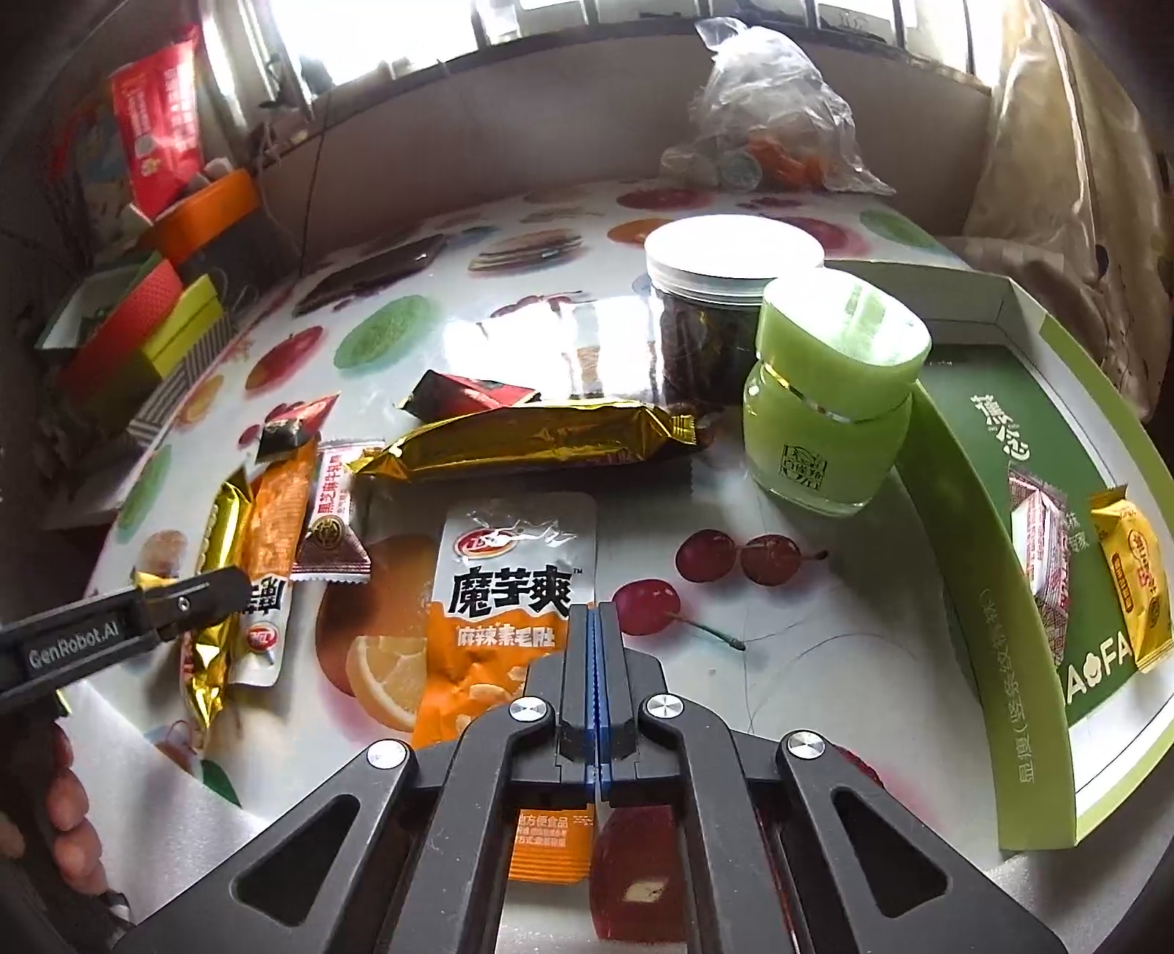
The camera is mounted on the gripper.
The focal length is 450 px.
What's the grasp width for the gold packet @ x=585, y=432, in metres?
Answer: ~0.022 m.
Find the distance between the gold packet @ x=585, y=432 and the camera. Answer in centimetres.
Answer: ~15.1 cm.
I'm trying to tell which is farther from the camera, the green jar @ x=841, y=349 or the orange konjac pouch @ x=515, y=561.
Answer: The orange konjac pouch.
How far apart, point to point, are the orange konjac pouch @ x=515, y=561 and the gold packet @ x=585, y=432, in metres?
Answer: ~0.049 m.
